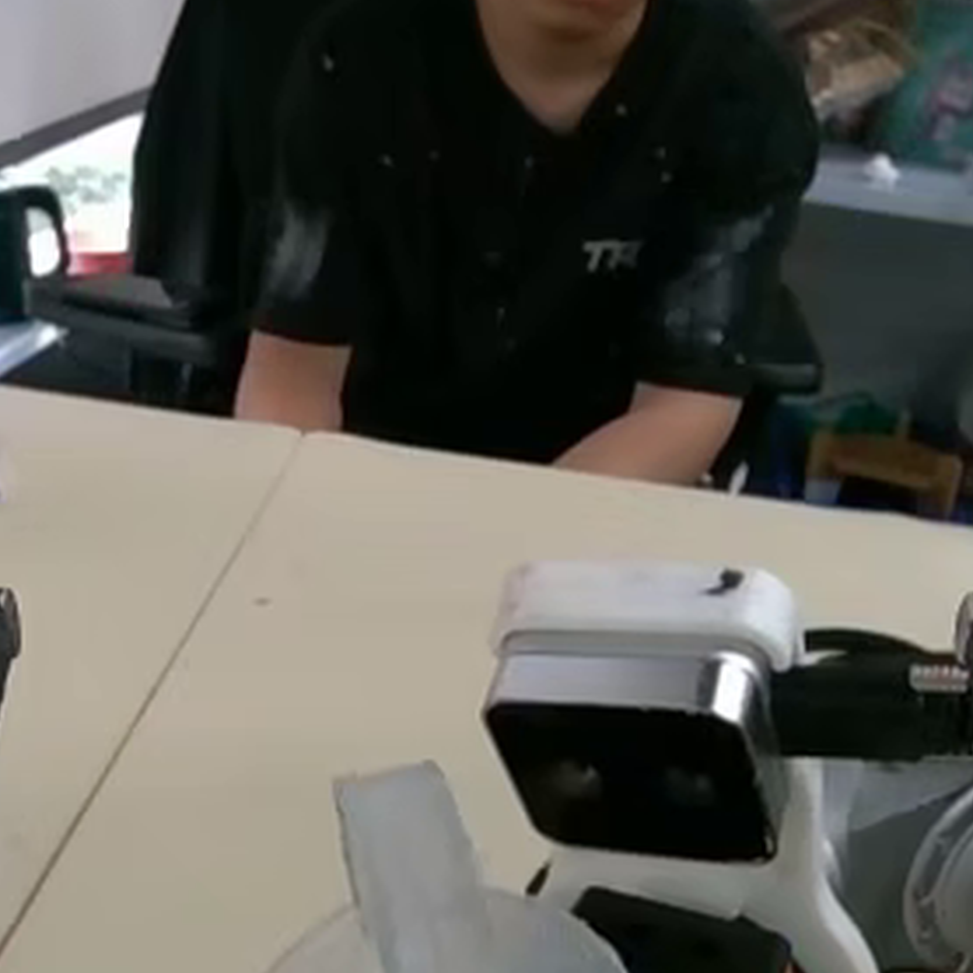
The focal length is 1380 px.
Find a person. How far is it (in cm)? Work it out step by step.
Position in the image: (589, 145)
Edges: (313, 27), (811, 104)
Apparent size = √((811 - 313)² + (104 - 27)²) = 504 px
Real size ≈ 36.2 cm
Distance = focal length · real size / apparent size = 1380 · 36.2 / 504 = 99.1 cm
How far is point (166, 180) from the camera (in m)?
1.401
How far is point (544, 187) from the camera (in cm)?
97.2
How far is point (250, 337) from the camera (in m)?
1.063
